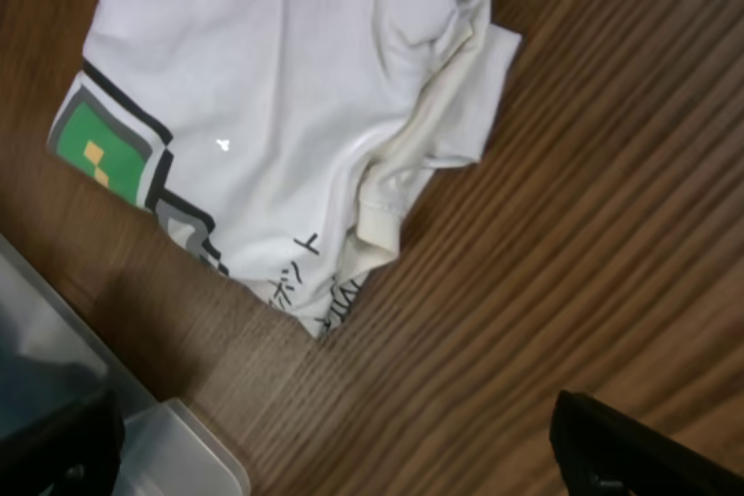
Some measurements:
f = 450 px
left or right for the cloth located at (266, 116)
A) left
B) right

A)

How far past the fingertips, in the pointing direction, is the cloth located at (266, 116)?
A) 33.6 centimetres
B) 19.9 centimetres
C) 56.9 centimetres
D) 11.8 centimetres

D)

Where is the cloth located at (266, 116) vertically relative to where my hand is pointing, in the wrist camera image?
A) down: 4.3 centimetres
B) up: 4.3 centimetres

B)

